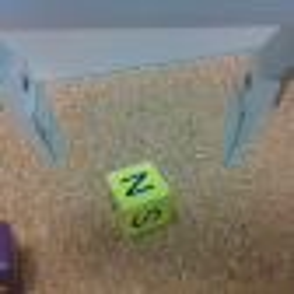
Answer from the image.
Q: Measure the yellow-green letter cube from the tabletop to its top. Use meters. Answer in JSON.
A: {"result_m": 0.035}
